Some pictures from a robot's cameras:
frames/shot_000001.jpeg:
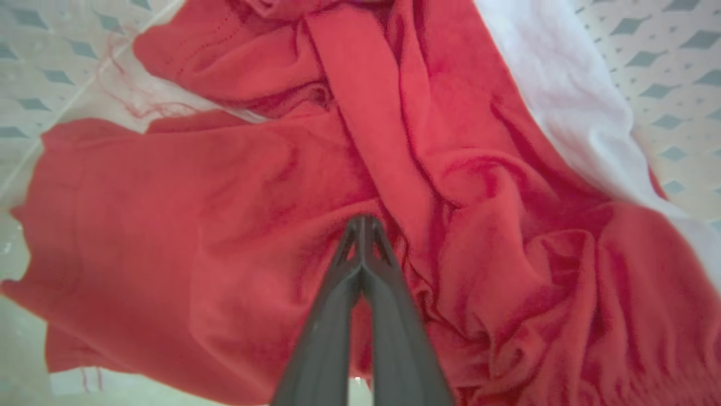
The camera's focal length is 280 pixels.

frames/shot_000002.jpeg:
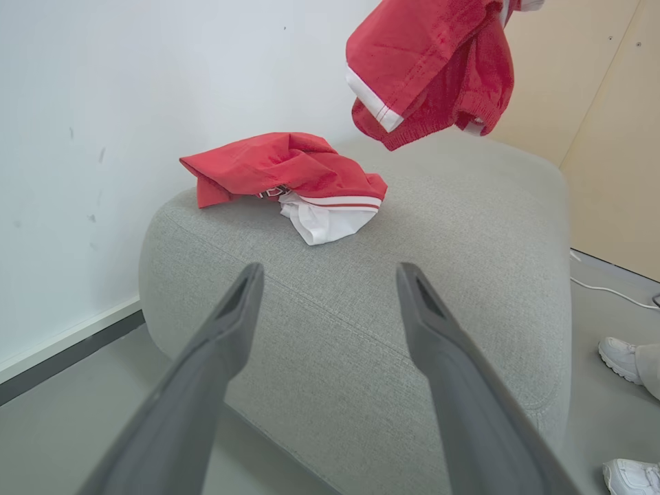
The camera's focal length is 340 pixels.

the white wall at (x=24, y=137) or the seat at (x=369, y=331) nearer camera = seat
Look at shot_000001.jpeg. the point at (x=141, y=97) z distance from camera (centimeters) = 11
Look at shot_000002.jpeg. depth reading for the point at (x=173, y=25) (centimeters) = 48
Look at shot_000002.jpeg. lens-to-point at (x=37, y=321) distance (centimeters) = 47
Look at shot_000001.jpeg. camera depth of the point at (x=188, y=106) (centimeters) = 11
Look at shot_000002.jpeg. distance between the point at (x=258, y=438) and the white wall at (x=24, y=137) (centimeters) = 51
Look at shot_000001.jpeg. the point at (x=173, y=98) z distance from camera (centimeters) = 11
